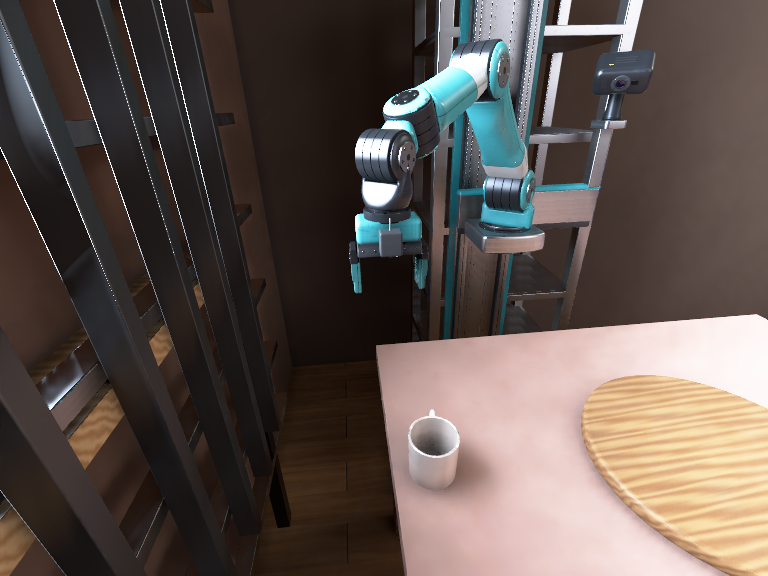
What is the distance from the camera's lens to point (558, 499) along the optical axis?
55.1 centimetres

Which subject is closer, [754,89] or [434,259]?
[434,259]

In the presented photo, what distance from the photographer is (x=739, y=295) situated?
2.074m

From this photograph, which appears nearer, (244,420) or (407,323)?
(244,420)

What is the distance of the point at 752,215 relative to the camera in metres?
1.853

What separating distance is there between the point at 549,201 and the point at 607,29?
446mm

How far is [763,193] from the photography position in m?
1.804

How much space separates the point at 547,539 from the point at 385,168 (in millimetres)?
549

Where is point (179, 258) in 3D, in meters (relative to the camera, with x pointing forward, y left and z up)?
(0.473, 0.265, 0.038)

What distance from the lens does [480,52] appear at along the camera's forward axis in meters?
0.612

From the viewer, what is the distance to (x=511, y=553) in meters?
0.487

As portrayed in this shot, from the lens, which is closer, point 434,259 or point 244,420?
point 244,420

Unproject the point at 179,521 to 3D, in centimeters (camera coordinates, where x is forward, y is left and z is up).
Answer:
(49.1, 27.6, -31.5)

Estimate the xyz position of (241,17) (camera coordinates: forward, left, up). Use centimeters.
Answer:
(129.3, 50.6, 96.0)

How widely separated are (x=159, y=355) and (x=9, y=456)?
0.240m

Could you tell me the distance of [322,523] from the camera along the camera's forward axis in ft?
4.050

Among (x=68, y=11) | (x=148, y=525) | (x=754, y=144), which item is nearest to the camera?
(x=68, y=11)

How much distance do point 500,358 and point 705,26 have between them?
5.517ft

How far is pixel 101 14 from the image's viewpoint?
351 mm

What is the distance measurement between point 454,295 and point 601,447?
0.692m

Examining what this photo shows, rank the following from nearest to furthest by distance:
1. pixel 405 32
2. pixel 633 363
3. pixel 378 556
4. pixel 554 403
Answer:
pixel 554 403 → pixel 633 363 → pixel 378 556 → pixel 405 32

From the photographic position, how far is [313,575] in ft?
3.601

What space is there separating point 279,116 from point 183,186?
1.045 meters
